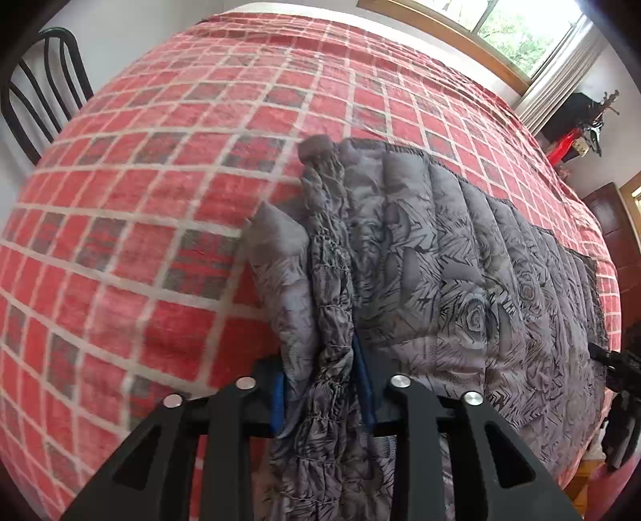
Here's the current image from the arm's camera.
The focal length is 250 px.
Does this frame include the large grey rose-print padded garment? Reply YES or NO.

YES

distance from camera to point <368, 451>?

8.6 centimeters

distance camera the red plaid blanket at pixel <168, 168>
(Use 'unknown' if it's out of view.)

15.8 centimeters

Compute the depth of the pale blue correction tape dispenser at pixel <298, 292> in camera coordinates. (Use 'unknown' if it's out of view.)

unknown

